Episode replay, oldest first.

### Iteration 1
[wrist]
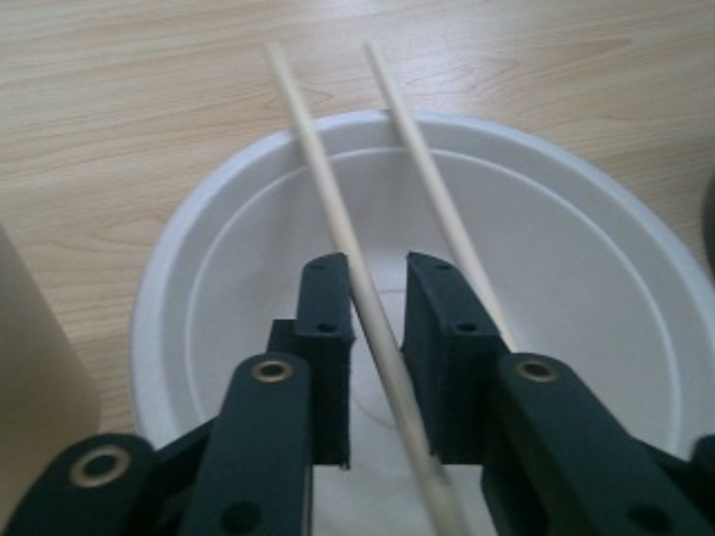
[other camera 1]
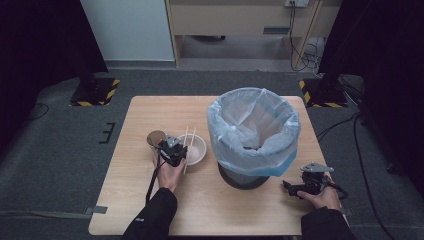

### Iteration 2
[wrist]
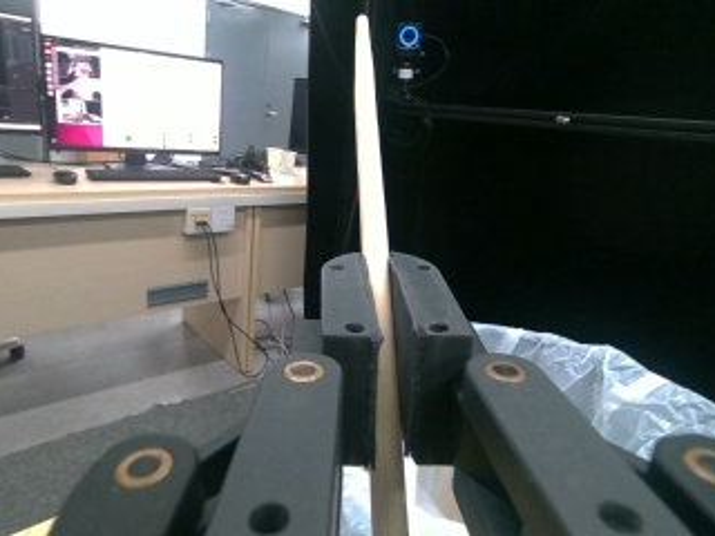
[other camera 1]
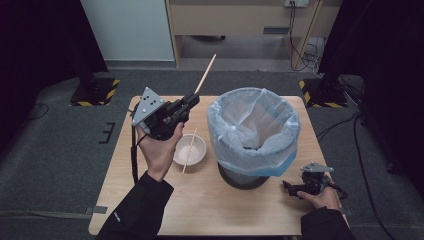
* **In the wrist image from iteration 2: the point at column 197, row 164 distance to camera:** 191.3 centimeters
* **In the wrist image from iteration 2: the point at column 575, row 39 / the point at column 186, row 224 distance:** 119.0 centimeters
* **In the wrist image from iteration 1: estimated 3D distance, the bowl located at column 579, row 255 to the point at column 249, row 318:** 9.5 centimeters
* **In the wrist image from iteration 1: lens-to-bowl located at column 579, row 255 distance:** 14.1 centimeters
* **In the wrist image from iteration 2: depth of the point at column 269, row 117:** 512.4 centimeters
